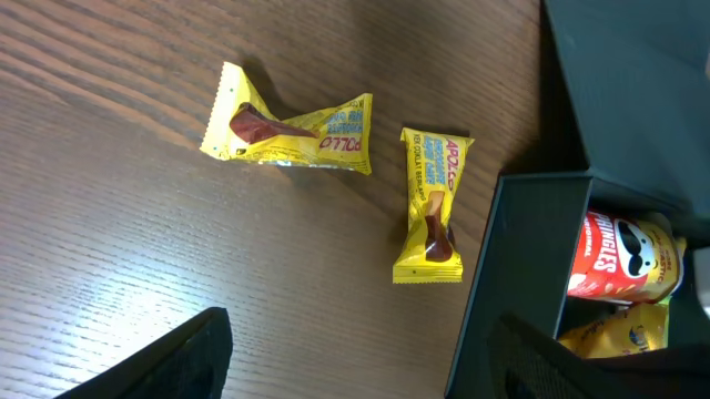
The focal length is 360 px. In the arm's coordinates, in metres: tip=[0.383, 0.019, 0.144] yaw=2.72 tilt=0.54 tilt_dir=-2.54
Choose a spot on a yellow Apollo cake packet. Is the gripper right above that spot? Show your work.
Yellow Apollo cake packet: pixel (318, 139)
Where the gripper would land: (287, 249)
Gap right in the picture ≈ 0.013 m
Gap up in the picture ≈ 0.068 m
Picture right, in the arm's axes = (cos(yaw), sin(yaw)) = (cos(2.72), sin(2.72)) = (-0.912, 0.409)
Picture up, in the arm's axes = (-sin(yaw), cos(yaw)) = (-0.409, -0.912)
Move = gap right × picture right + gap up × picture up = 0.013 × (-0.912, 0.409) + 0.068 × (-0.409, -0.912) = (-0.040, -0.057) m
Target = tip + move = (0.383, 0.019) + (-0.040, -0.057) = (0.343, -0.038) m
Length of the move = √((-0.040)² + (-0.057)²) = 0.070 m
Lined up (within 0.02 m)? 0.070 ≥ 0.02, so no
